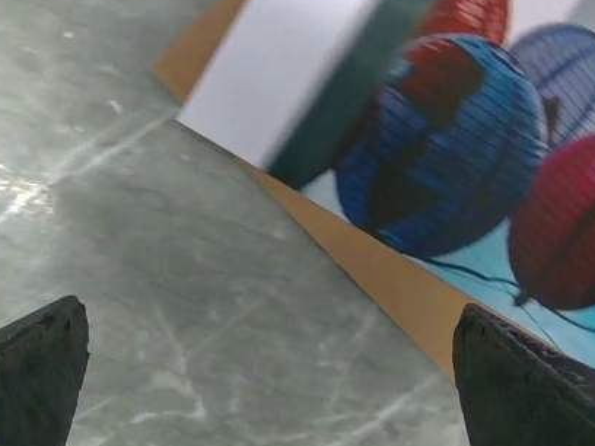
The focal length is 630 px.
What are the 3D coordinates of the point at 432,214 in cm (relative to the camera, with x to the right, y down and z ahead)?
(4.3, -0.2, 20.0)

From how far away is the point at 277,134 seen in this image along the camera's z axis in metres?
0.185

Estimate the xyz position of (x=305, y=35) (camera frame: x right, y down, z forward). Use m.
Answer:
(0.002, -0.052, 0.178)

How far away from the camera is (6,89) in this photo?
0.170m

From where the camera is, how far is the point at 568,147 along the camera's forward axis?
0.201 m

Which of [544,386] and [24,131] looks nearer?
[544,386]

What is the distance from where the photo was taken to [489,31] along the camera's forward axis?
18.6cm

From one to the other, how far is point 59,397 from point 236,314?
0.080 meters

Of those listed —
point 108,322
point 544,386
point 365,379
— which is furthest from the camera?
point 365,379

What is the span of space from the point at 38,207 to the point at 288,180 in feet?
0.240

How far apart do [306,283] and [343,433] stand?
2.43 inches

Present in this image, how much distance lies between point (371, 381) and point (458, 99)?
0.099 meters

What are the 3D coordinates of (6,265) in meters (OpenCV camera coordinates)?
(-0.086, 0.013, 0.186)

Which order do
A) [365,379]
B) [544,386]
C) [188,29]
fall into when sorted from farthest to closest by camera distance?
[365,379] → [188,29] → [544,386]

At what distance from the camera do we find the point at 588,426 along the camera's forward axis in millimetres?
80

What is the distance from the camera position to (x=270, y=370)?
211mm

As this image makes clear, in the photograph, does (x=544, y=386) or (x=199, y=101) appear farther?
(x=199, y=101)

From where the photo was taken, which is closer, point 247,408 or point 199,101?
point 199,101

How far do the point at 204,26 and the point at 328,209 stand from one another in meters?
0.064

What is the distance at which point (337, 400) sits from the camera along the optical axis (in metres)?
0.219

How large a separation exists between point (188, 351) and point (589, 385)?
13.7 cm

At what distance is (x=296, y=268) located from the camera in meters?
0.201

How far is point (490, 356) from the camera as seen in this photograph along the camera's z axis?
4.74 inches
